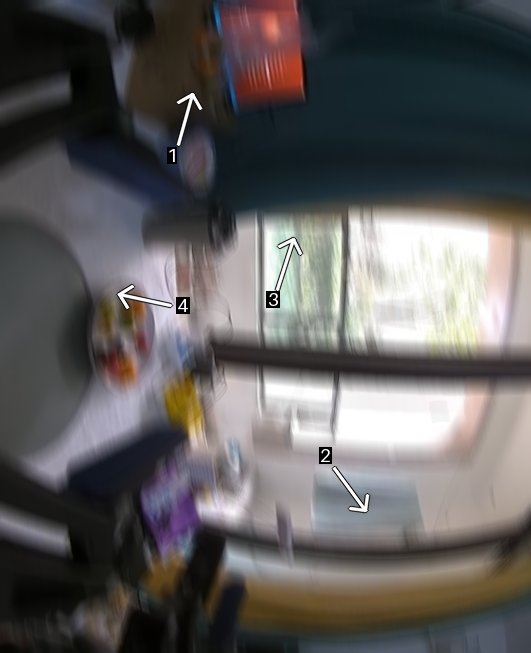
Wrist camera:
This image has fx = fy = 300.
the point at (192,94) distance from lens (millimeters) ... 352
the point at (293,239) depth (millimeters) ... 2020
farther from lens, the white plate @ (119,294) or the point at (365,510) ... point at (365,510)
